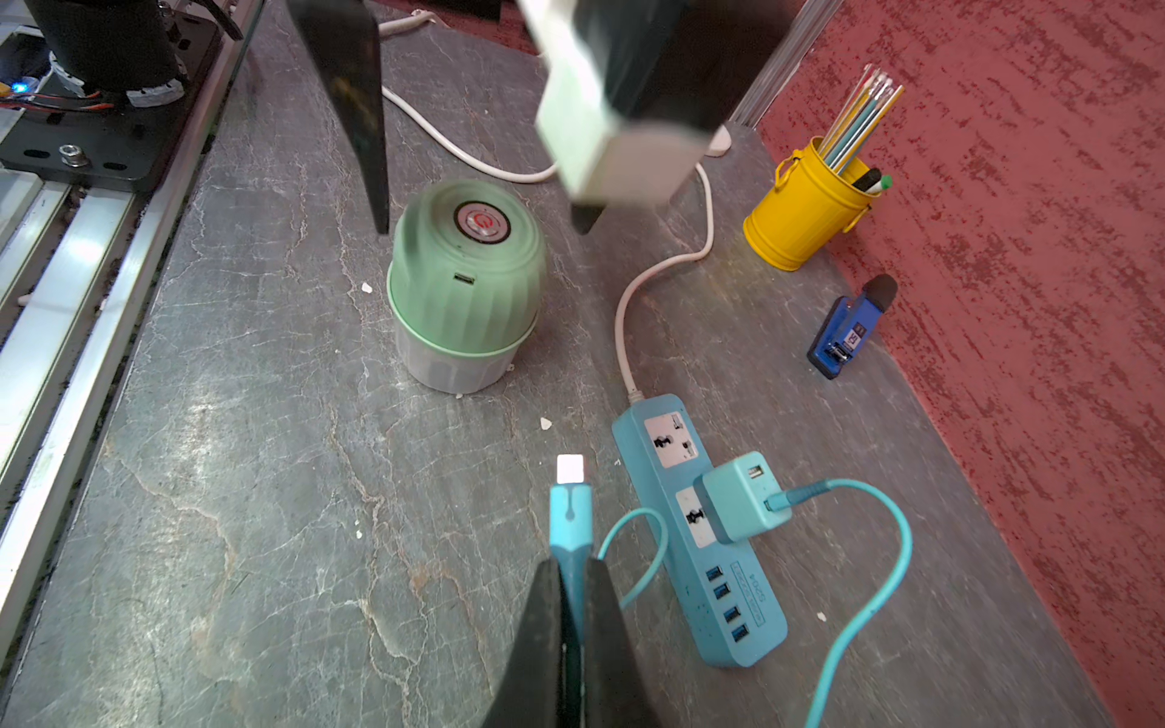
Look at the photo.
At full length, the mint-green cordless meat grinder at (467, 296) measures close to 12.4 cm.
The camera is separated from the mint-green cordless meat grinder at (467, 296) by 20.1 cm.
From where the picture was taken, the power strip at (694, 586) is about 25.2 cm away.
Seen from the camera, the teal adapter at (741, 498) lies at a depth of 24.0 cm.
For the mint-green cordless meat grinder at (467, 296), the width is 8.2 cm.
